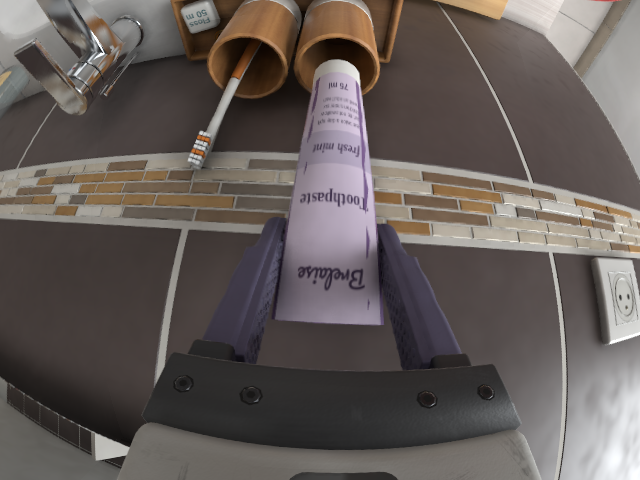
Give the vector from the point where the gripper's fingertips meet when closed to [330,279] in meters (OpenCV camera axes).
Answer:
(-0.001, 0.022, -0.036)

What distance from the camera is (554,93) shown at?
0.307m

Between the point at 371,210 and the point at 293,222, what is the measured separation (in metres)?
0.040

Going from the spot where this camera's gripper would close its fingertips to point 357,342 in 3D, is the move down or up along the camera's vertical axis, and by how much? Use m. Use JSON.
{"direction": "down", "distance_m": 0.067}

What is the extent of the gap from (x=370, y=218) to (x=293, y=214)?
1.52 inches

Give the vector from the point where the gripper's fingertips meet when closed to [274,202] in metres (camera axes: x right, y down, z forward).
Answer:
(-0.039, -0.023, 0.039)

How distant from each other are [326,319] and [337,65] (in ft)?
0.544

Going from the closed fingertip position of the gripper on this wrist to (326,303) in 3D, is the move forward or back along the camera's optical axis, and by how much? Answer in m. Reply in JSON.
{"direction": "back", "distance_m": 0.038}

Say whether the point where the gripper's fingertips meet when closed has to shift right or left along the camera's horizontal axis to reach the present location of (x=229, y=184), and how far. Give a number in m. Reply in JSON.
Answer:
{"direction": "left", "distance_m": 0.075}

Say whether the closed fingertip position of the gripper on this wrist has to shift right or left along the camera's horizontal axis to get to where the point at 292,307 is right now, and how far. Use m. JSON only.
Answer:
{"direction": "left", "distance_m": 0.018}

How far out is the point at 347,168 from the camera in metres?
0.148

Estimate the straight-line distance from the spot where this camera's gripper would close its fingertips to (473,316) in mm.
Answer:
116

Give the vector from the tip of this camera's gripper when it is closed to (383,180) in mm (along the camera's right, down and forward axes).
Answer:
(43, -42, 51)

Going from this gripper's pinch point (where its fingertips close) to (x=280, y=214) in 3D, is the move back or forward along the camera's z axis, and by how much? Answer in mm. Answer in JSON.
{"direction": "forward", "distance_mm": 36}

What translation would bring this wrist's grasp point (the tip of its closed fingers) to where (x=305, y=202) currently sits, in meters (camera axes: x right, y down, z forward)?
(-0.013, -0.015, -0.024)

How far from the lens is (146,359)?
0.159 meters

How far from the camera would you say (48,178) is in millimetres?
216

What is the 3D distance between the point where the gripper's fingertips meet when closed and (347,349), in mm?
72

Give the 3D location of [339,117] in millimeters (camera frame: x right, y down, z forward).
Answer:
(11, -71, 158)

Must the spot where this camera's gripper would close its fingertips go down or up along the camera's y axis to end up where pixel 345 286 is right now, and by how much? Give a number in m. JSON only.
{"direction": "down", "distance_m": 0.025}
